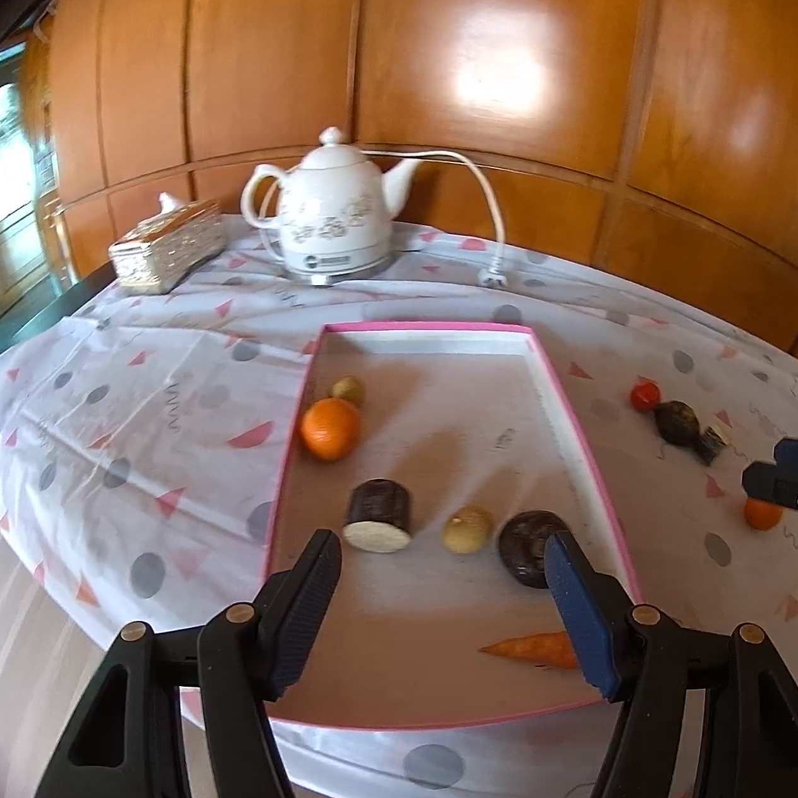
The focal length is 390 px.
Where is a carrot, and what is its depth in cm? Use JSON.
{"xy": [534, 649], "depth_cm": 16.7}
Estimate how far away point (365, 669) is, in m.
0.164
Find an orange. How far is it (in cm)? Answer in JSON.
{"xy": [762, 515], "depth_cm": 23.0}
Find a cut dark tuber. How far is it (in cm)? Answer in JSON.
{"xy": [380, 516], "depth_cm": 18.9}
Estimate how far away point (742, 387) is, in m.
0.379
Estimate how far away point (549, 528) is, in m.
0.202
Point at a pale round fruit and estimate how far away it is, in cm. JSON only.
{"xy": [467, 530], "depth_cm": 20.3}
